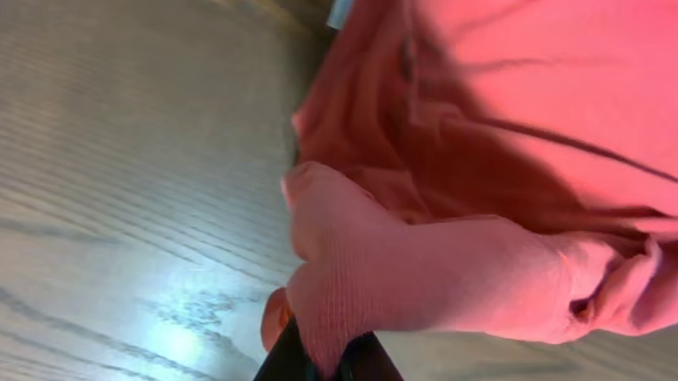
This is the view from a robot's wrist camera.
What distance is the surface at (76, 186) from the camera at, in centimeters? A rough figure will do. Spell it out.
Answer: thirty centimetres
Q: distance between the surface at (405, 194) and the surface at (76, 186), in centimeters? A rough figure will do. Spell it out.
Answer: twenty-three centimetres
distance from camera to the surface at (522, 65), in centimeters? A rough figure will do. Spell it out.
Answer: thirty-three centimetres
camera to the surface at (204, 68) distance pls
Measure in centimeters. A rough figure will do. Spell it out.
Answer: thirty-one centimetres
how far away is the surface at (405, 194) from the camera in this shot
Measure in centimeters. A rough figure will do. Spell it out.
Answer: thirty-two centimetres
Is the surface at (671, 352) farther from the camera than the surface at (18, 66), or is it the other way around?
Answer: the surface at (671, 352)
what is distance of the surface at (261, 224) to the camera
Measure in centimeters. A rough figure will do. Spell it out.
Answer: thirty-two centimetres
